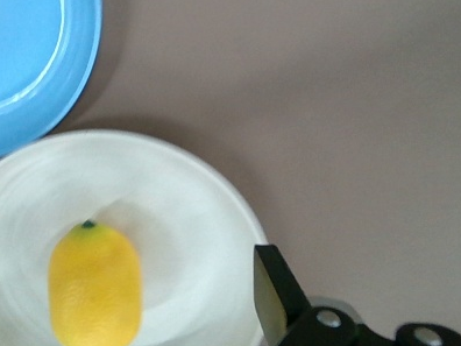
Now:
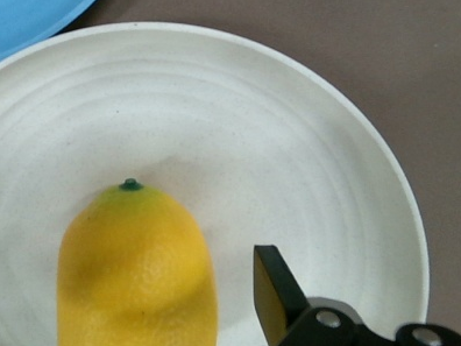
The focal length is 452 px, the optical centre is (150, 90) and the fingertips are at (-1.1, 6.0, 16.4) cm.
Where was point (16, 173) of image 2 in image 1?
[22, 212]
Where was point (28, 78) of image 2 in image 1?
[25, 160]
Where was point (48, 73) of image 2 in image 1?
[37, 156]
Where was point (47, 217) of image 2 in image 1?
[42, 238]
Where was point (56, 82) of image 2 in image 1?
[43, 159]
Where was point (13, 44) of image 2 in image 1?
[15, 141]
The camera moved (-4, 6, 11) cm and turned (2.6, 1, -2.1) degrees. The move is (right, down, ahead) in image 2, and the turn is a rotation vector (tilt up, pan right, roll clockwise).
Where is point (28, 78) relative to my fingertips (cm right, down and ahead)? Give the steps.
Same point in image 1: (25, 160)
Lens distortion: small
With the camera's turn undone = (25, 160) rotated by (-2.6, -1, 2.1) degrees = (13, 177)
Parallax in y = 177 − 78 = 99 px
Pixels from centre = 177 − 90 = 87 px
Depth = (focal length × move down − pixels from centre × move ahead) ÷ parallax = (452 × 6 − 87 × 11) ÷ 99 = (2712 − 957) ÷ 99 = 1755 ÷ 99 = 17.7 cm
Right of the camera = (x − centre x) × depth ÷ focal length = (28 − 150) × 17.7 ÷ 452 = -4.8 cm
Down from the camera = (y − centre y) × depth ÷ focal length = (78 − 90) × 17.7 ÷ 452 = -0.5 cm
Offset = (right, down, depth) − fingertips = (-4.8, -0.5, 17.7) − (-1.1, 6.0, 16.4) = (-3.7, -6.5, 1.3) cm
Between the fingers? no
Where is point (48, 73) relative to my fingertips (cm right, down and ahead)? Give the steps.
Same point in image 1: (37, 156)
Lens distortion: small
With the camera's turn undone = (37, 156) rotated by (-2.6, -1, 2.1) degrees = (25, 173)
Parallax in y = 173 − 73 = 100 px
Pixels from centre = 173 − 90 = 83 px
Depth = (focal length × move down − pixels from centre × move ahead) ÷ parallax = (452 × 6 − 83 × 11) ÷ 100 = (2712 − 913) ÷ 100 = 1799 ÷ 100 = 18.0 cm
Right of the camera = (x − centre x) × depth ÷ focal length = (48 − 150) × 18.0 ÷ 452 = -4.1 cm
Down from the camera = (y − centre y) × depth ÷ focal length = (73 − 90) × 18.0 ÷ 452 = -0.7 cm
Offset = (right, down, depth) − fingertips = (-4.1, -0.7, 18.0) − (-1.1, 6.0, 16.4) = (-3.0, -6.7, 1.6) cm
Between the fingers? no
